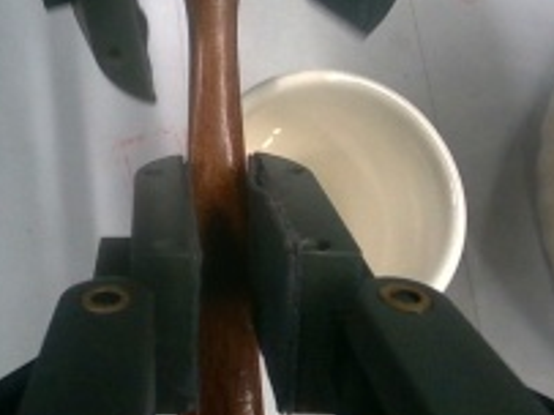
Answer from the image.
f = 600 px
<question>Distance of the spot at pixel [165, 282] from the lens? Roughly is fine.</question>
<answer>about 3 in</answer>
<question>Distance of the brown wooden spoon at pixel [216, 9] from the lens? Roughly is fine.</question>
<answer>about 4 in</answer>
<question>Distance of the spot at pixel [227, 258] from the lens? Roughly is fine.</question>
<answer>about 4 in</answer>
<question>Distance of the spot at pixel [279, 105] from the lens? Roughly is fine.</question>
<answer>about 6 in</answer>
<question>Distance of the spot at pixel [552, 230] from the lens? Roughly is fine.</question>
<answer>about 8 in</answer>
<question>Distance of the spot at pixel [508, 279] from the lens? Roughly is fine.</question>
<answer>about 9 in</answer>
